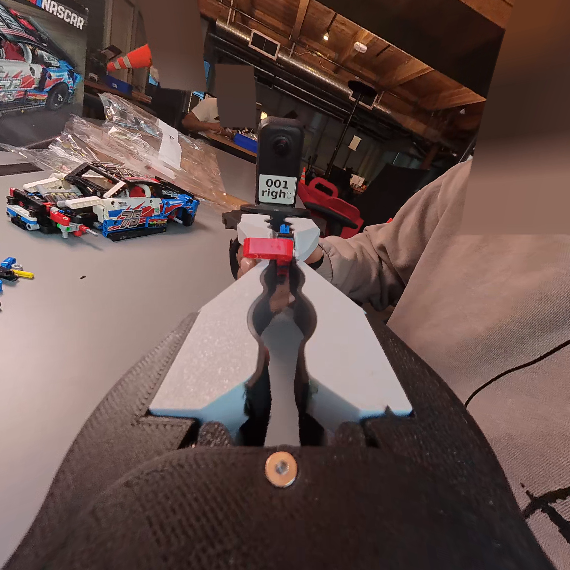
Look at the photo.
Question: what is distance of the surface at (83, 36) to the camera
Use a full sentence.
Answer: The camera sees the surface at (83, 36) at a depth of 490 mm.

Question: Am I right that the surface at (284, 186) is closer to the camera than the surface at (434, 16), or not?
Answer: yes

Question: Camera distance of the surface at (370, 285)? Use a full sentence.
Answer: The distance between the camera and the surface at (370, 285) comes out to 398 mm.

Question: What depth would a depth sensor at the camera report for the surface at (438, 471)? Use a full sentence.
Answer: Seen from the camera, the surface at (438, 471) lies at a depth of 53 mm.

